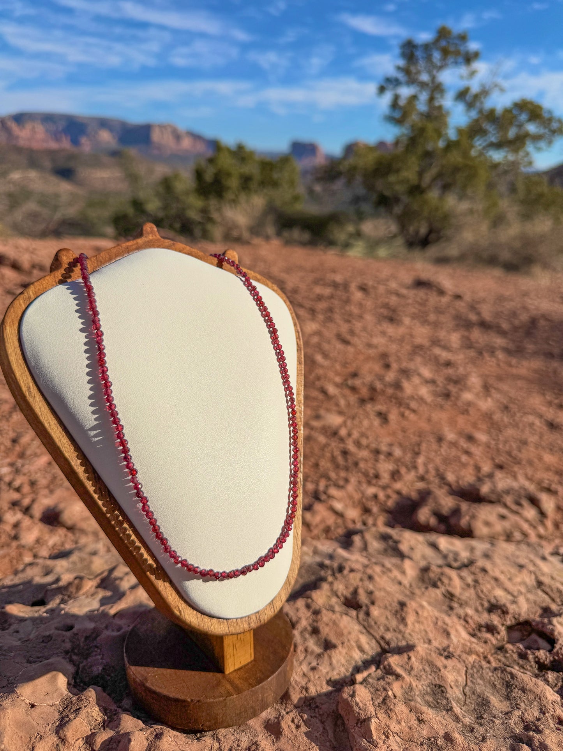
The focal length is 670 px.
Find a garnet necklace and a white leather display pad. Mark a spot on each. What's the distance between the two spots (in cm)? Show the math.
Garnet necklace: at (125, 444), depth ≈ 35.4 cm
White leather display pad: at (179, 410), depth ≈ 36.7 cm
Offset across the image ≈ 3.2 cm
Depth offset = 36.7 − 35.4 = 1.3 cm
Straight-line distance = √(offset across the image² + depth offset²) = √(3.2² + 1.3²) = 3.5 cm
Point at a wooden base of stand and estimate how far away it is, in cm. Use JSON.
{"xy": [200, 678], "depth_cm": 40.6}
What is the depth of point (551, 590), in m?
0.542
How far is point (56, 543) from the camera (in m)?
0.605
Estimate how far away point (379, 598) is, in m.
0.516
